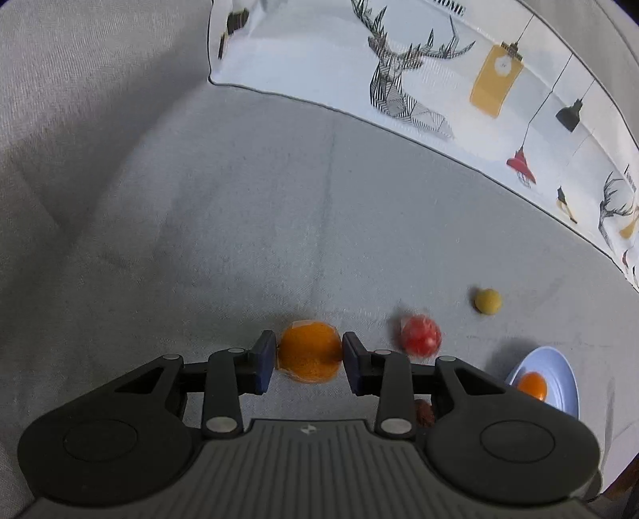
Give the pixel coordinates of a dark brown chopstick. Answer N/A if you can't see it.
N/A
